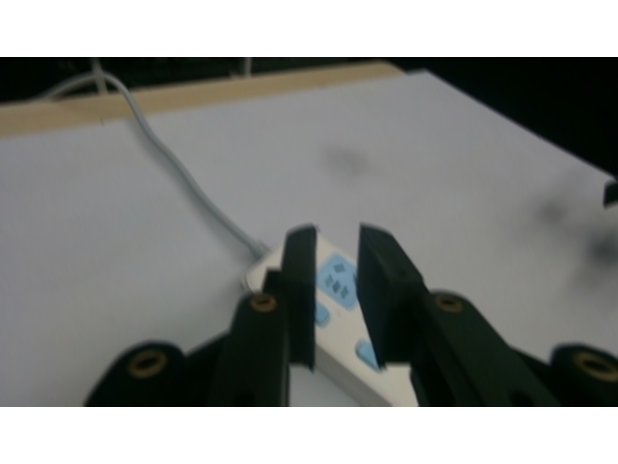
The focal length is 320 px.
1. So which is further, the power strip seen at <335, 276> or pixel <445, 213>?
pixel <445, 213>
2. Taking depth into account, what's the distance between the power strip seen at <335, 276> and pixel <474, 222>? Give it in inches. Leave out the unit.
8.0
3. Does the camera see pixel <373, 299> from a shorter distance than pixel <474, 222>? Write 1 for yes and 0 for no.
1
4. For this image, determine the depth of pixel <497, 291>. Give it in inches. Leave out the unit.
11.1
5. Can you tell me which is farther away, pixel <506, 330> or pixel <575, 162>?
pixel <575, 162>
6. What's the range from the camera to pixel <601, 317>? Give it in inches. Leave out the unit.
11.3
